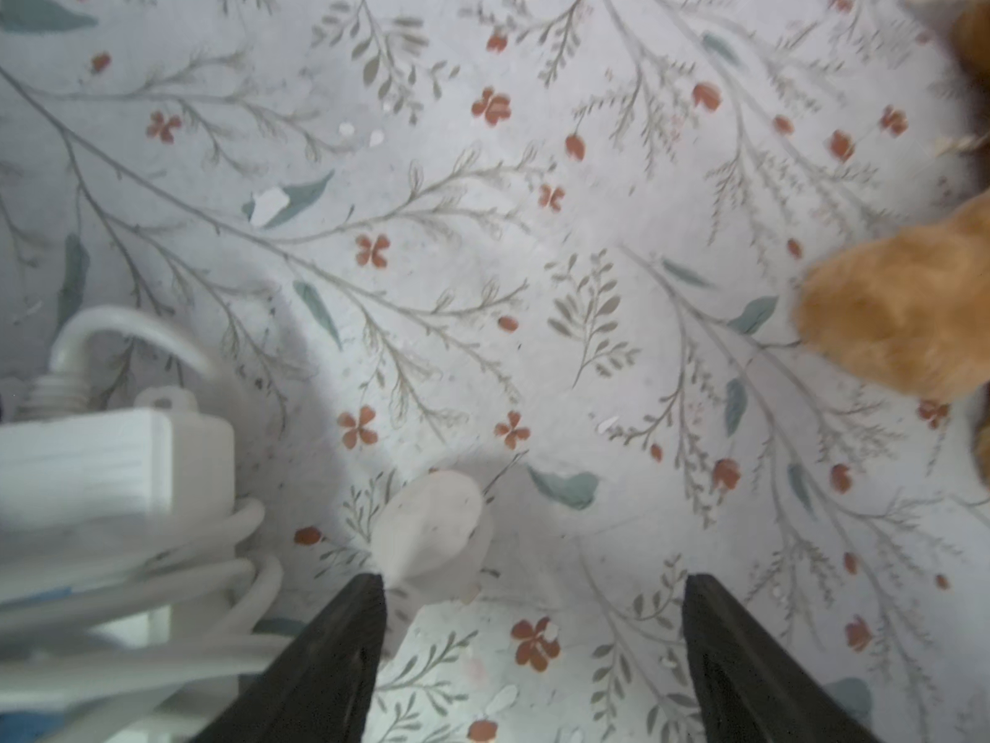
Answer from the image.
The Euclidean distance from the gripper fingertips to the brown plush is 18 centimetres.
